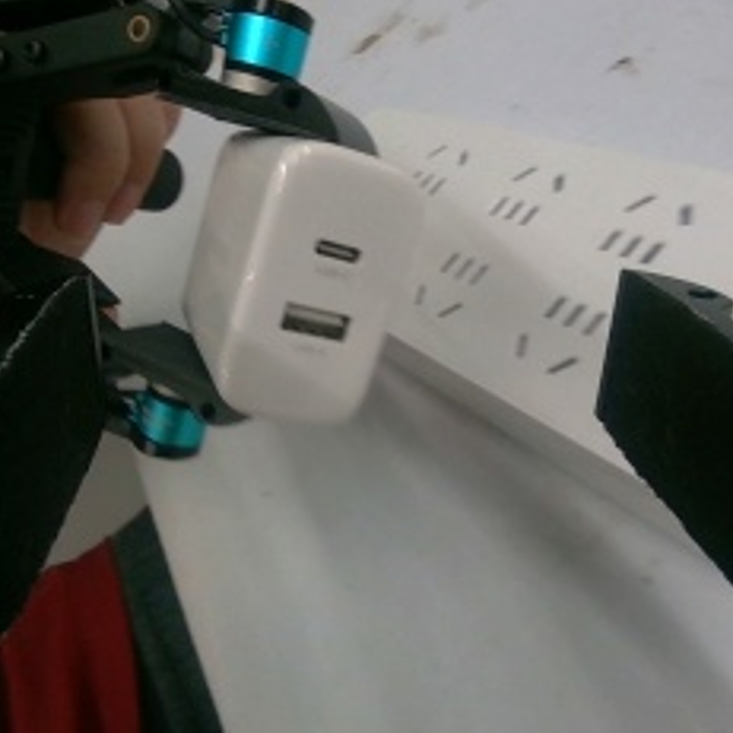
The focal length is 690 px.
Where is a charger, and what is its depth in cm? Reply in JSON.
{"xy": [299, 283], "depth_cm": 11.8}
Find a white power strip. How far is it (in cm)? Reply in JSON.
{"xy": [575, 242], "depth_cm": 20.0}
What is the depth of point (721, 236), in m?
0.175
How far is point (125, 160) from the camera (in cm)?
19.5
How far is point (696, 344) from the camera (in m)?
0.090
